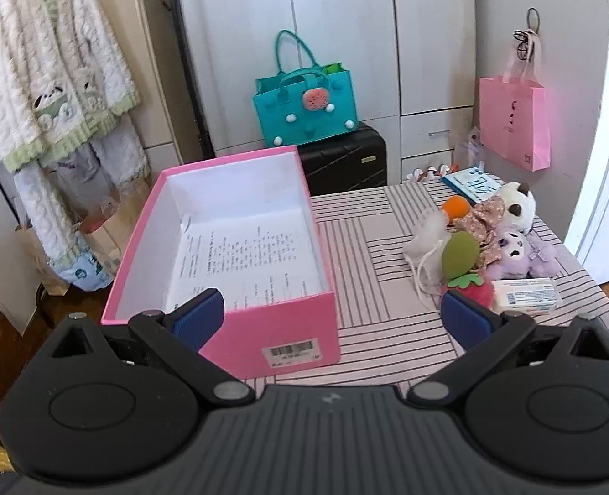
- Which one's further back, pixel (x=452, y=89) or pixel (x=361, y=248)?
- pixel (x=452, y=89)
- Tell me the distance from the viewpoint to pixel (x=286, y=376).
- 31.9 centimeters
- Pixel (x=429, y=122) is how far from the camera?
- 120.7 centimeters
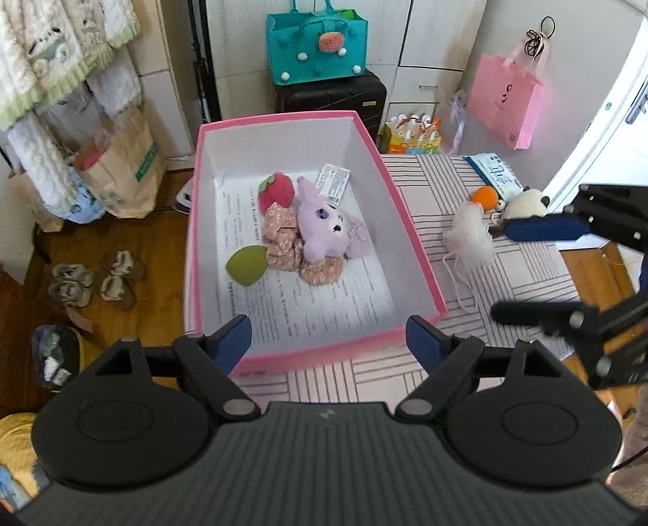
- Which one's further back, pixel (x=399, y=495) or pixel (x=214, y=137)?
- pixel (x=214, y=137)
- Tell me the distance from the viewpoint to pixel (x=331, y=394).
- 29.1 centimeters
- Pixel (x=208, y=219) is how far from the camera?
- 33.4 centimeters
